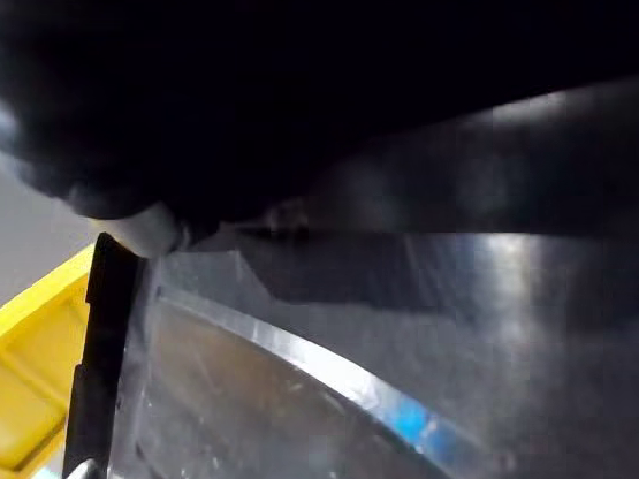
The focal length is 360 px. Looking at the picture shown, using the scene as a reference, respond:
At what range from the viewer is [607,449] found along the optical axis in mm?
127

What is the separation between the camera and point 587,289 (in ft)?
0.430

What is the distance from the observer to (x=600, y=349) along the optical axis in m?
0.124

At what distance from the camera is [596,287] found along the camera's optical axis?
0.424ft

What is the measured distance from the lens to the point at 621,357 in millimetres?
119

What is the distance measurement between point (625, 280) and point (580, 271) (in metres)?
0.013

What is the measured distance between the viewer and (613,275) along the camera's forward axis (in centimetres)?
12.6

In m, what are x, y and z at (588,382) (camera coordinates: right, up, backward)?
(0.091, -0.049, -0.127)

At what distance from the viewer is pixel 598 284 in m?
0.129

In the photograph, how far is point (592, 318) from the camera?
0.128 metres

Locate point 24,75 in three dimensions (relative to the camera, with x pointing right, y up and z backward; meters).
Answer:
(-0.087, 0.049, -0.104)

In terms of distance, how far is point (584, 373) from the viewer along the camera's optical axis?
0.128 m

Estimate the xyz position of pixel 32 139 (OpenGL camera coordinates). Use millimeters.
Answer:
(-99, 35, -121)

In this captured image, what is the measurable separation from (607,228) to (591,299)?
0.081 ft

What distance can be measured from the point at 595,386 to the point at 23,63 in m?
0.206

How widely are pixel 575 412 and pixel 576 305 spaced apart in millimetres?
39

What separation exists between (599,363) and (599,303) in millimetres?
20

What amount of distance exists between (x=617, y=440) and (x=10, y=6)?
222 mm
